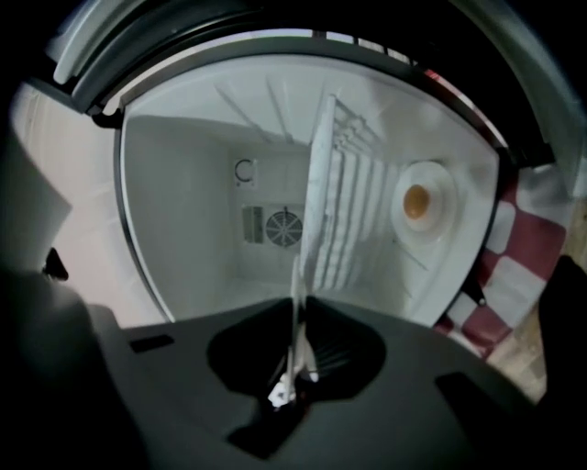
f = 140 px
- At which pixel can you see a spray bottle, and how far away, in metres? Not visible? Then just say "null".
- null
- How far off is the spot at (x=416, y=185) from whoever took this picture?
- approx. 0.181 m
- Give me the direct distance from the round fan grille located at (x=284, y=228) to the spot at (x=362, y=218). Not visible? Then just say "null".
- approx. 0.177 m
- At what distance from the camera does the spot at (x=412, y=139) appear?
- approx. 0.121 m
